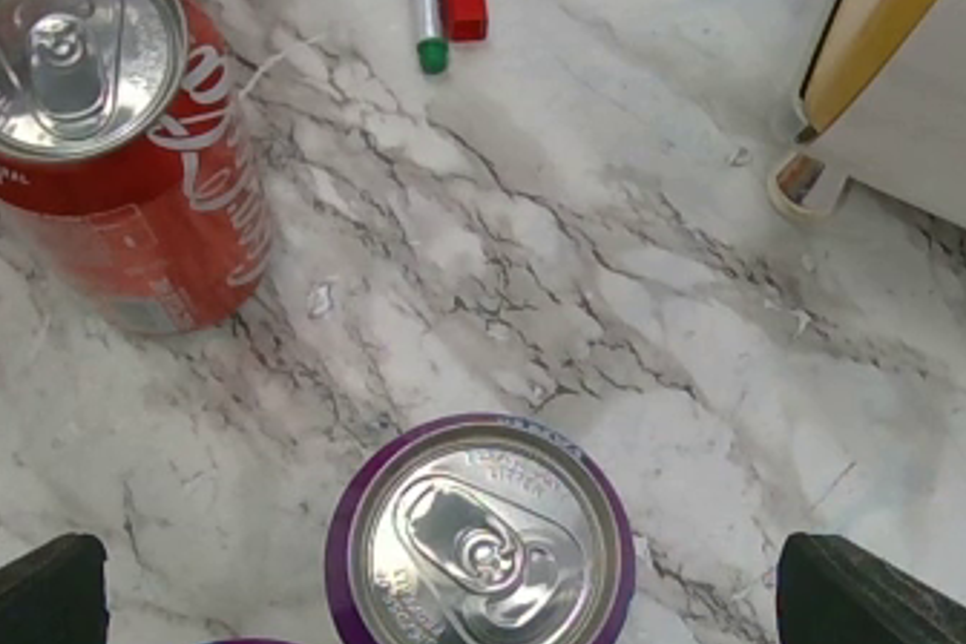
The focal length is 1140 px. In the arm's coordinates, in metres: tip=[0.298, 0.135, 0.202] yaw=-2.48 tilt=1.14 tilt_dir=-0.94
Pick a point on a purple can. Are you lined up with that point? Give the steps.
Purple can: pixel (478, 562)
Going straight down, the gripper lands at: (429, 606)
Error right in the picture ≈ 0.010 m
Error up in the picture ≈ 0.008 m
Picture right, in the arm's axes = (cos(yaw), sin(yaw)) = (cos(-2.48), sin(-2.48)) = (-0.789, -0.614)
Picture up, in the arm's axes = (-sin(yaw), cos(yaw)) = (0.614, -0.789)
Move = error right × picture right + error up × picture up = 0.010 × (-0.789, -0.614) + 0.008 × (0.614, -0.789) = (-0.003, -0.012) m
Goal = tip + move = (0.298, 0.135) + (-0.003, -0.012) = (0.295, 0.123) m
Length of the move = √((-0.003)² + (-0.012)²) = 0.012 m
Lined up (within 0.02 m)? 0.012 < 0.02, so yes
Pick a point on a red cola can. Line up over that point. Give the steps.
Red cola can: pixel (81, 79)
Going straight down, the gripper lands at: (429, 606)
Error right in the picture ≈ -0.074 m
Error up in the picture ≈ 0.111 m
Picture right, in the arm's axes = (cos(yaw), sin(yaw)) = (cos(-2.48), sin(-2.48)) = (-0.789, -0.614)
Picture up, in the arm's axes = (-sin(yaw), cos(yaw)) = (0.614, -0.789)
Move = error right × picture right + error up × picture up = -0.074 × (-0.789, -0.614) + 0.111 × (0.614, -0.789) = (0.127, -0.042) m
Goal = tip + move = (0.298, 0.135) + (0.127, -0.042) = (0.425, 0.093) m
Length of the move = √(0.127² + (-0.042)²) = 0.134 m
Lined up before the move (within 0.02 m)? 0.134 ≥ 0.02, so no
